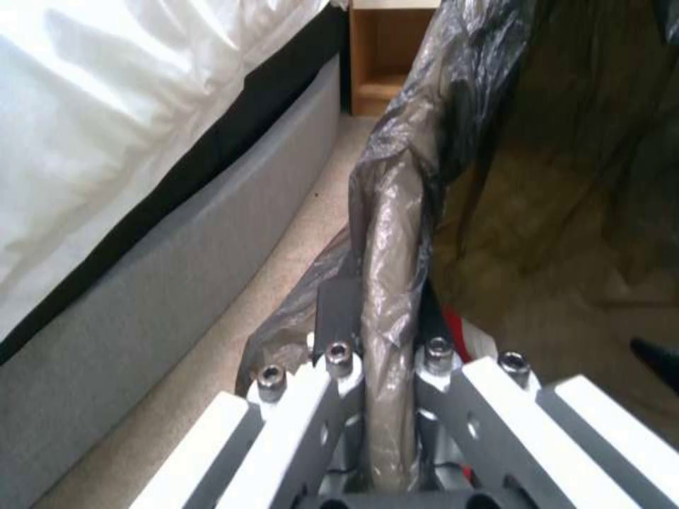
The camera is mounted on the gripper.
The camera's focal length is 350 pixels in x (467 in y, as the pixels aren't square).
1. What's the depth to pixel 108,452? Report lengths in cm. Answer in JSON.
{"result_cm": 53}
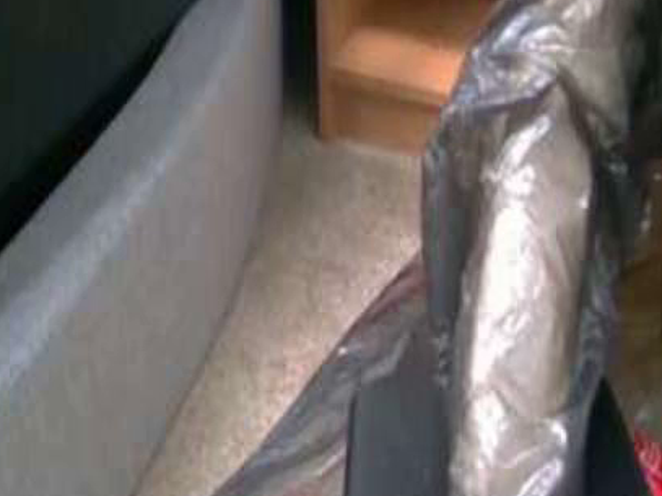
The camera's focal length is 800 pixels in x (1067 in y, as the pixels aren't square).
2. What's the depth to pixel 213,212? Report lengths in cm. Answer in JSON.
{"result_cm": 67}
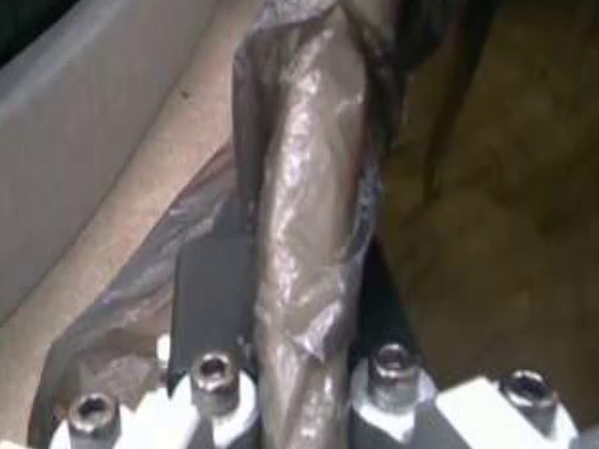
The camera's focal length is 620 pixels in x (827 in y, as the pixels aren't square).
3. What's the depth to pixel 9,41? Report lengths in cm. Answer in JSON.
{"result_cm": 65}
